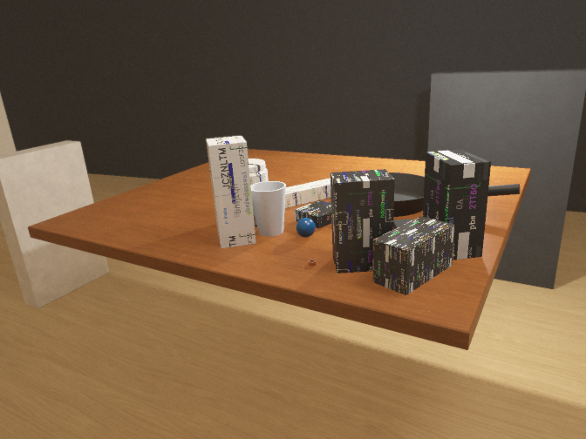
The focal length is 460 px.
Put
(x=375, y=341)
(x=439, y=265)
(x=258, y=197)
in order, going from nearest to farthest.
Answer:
1. (x=439, y=265)
2. (x=258, y=197)
3. (x=375, y=341)

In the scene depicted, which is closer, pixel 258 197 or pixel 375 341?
pixel 258 197

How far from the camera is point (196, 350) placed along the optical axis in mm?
1767

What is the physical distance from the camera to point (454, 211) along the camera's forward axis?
2.536 feet

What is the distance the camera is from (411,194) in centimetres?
114.8

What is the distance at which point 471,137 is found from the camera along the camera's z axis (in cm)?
199.1

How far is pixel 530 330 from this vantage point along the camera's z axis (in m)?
1.763

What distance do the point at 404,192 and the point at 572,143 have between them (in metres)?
1.066

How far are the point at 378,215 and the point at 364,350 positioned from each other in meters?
1.085

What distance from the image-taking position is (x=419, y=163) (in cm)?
144.9

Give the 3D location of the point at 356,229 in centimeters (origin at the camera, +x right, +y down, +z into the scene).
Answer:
(10.4, 1.7, 75.7)

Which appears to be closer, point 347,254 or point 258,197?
point 347,254

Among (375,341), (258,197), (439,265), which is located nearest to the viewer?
(439,265)

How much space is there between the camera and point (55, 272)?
2182mm

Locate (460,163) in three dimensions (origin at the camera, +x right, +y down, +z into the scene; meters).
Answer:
(0.274, -0.092, 0.751)

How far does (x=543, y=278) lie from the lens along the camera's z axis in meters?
2.034

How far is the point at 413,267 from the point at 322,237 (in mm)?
270

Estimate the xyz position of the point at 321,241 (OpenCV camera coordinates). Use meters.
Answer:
(0.057, 0.044, 0.916)

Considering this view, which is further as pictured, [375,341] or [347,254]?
[375,341]

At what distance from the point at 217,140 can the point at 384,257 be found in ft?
1.286

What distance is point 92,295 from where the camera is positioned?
2.224 m

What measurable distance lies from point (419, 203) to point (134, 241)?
620 mm

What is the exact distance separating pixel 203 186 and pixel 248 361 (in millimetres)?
715
